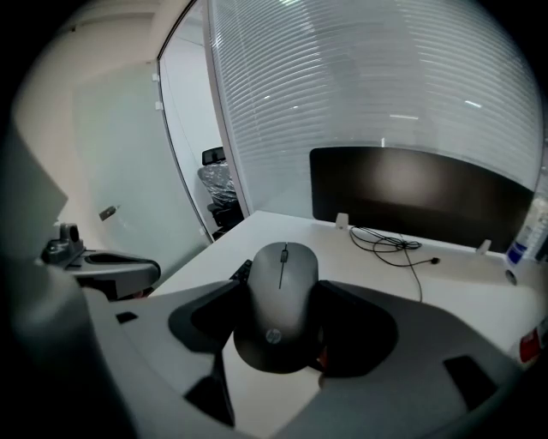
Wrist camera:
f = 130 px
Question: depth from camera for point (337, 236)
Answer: Approximately 38.2 cm.

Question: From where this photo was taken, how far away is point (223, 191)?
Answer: Approximately 145.6 cm.

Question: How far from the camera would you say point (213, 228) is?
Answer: Approximately 164.6 cm.

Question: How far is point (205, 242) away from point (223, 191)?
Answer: Approximately 65.1 cm.

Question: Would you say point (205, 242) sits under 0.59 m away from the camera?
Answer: No.

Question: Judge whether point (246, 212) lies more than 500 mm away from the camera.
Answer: Yes.

